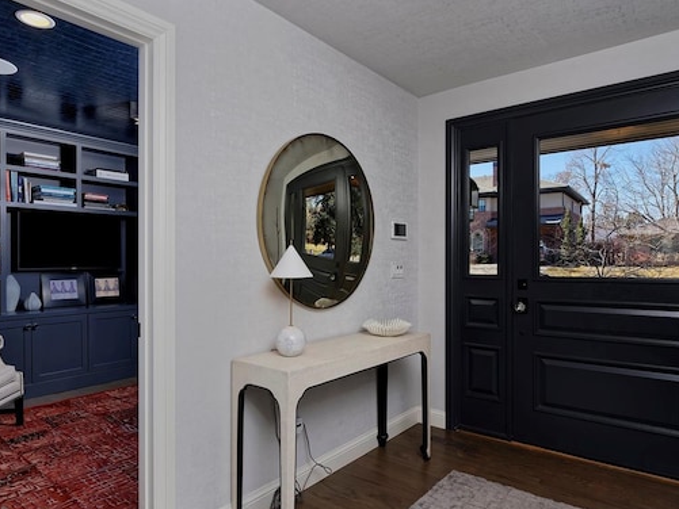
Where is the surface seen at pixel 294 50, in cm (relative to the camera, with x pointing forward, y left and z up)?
(251, 24, 111)

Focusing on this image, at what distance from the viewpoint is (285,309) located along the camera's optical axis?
8.03ft

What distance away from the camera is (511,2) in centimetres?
232

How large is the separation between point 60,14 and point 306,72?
4.15ft

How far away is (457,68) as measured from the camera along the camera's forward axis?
3.09 meters

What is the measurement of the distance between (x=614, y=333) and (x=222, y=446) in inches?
92.4

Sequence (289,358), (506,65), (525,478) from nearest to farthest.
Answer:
(289,358) → (525,478) → (506,65)

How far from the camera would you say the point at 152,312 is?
1821 mm

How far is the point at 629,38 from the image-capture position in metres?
2.71

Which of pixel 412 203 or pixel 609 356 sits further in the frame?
pixel 412 203

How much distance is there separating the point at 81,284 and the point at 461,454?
4057 millimetres

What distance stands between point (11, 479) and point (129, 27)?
2.51 m

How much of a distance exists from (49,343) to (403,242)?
3.34 metres

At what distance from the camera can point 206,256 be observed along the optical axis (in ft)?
6.68

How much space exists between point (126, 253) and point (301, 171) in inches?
129

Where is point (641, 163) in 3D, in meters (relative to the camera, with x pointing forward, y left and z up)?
(2.77, -1.80, 0.54)

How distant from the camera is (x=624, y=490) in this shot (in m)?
2.46

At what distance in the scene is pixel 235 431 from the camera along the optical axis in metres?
2.09

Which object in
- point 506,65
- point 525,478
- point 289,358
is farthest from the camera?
point 506,65

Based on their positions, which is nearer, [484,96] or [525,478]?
[525,478]

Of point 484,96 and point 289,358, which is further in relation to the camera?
point 484,96

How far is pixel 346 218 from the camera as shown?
2867 mm

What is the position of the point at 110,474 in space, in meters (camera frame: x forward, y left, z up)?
(2.62, 1.33, -1.28)
